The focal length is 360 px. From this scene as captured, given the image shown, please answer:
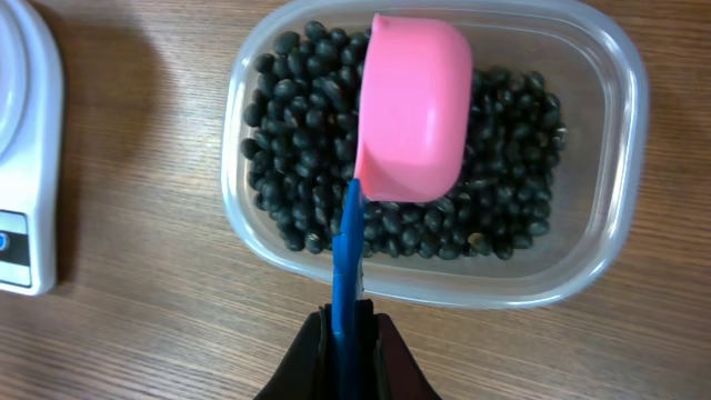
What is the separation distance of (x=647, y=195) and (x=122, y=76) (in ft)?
1.10

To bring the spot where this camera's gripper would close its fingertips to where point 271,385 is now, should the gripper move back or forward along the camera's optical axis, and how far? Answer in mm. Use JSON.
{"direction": "back", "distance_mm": 34}

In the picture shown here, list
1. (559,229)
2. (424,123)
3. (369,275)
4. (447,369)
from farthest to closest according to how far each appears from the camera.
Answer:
(447,369) → (559,229) → (369,275) → (424,123)

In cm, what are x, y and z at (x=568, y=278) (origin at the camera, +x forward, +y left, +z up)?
(13.0, -7.9, -2.9)

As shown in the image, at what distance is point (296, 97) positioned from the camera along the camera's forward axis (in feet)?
0.50

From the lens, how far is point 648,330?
0.19m

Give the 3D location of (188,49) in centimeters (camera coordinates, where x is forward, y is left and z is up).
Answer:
(24.2, 11.0, 10.2)

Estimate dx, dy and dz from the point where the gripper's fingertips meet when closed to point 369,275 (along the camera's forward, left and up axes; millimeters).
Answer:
(54, -8, 4)

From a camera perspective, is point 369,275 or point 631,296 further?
point 631,296

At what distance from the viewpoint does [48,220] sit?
253 mm

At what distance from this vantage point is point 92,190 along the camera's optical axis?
0.26 m

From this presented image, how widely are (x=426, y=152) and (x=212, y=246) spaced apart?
17.4cm

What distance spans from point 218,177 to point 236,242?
0.148 feet

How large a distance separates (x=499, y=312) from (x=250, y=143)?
6.37 inches

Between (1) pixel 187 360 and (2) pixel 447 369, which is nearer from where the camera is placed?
(2) pixel 447 369

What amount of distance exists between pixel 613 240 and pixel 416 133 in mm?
79

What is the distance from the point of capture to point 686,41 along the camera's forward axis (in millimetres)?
181

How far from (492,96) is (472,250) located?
0.07 m

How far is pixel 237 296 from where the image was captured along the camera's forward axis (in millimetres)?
238

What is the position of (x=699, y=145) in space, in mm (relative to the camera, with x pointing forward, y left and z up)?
(180, -176, 28)

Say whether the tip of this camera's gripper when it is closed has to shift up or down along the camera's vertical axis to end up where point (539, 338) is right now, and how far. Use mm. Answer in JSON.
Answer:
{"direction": "down", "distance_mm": 42}

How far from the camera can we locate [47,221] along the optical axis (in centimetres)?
25.2

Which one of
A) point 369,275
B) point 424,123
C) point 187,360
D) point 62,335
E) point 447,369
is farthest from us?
point 62,335

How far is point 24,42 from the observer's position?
23.9cm

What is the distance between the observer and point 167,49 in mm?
246

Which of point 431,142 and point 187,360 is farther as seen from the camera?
point 187,360

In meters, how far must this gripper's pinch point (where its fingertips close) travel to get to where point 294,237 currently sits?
0.07
